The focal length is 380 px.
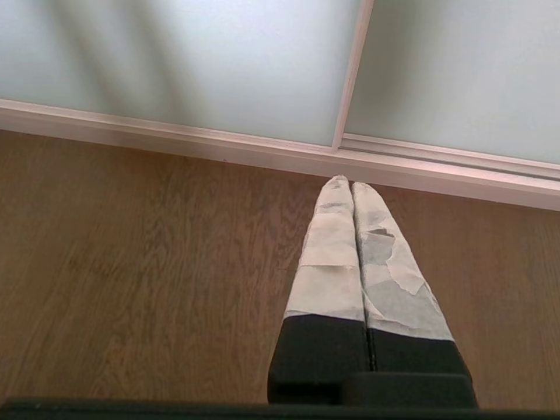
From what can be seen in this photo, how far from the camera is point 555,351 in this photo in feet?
2.30

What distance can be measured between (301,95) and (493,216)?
523mm

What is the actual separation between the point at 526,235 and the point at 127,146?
3.022 ft

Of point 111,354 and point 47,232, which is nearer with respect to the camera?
point 111,354

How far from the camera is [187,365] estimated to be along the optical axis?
681 millimetres

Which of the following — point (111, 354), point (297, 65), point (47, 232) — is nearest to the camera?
point (297, 65)

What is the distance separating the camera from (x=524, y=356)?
0.70 metres

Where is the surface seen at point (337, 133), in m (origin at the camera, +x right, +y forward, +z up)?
(0.113, 0.722, 0.147)

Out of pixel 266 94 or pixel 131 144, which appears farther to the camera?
pixel 131 144

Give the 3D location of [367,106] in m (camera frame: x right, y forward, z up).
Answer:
(0.153, 0.646, 0.180)

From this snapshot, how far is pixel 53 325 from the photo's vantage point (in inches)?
28.03

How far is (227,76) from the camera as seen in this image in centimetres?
65.4

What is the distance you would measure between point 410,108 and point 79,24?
1.776 ft

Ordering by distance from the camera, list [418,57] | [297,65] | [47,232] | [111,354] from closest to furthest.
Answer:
[418,57] → [297,65] → [111,354] → [47,232]

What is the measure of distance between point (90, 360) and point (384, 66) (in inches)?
27.31

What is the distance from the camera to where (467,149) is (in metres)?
0.70

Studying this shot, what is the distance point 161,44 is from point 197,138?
0.23m

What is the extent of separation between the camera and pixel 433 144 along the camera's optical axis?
70.8 cm

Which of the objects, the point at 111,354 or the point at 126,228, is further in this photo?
the point at 126,228

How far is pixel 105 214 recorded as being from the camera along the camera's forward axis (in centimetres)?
80.9

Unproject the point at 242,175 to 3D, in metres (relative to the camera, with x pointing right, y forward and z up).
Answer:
(-0.080, 0.850, 0.076)

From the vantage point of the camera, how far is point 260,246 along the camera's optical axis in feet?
2.56

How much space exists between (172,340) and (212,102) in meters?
0.44
